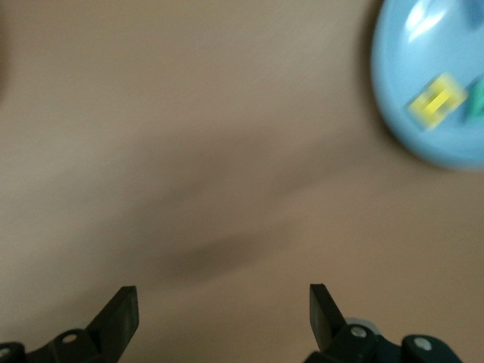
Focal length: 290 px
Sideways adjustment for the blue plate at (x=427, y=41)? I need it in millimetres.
165 millimetres to the right
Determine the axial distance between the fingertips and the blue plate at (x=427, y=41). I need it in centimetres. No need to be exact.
10 centimetres
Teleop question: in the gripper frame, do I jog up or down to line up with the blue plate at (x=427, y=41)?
up
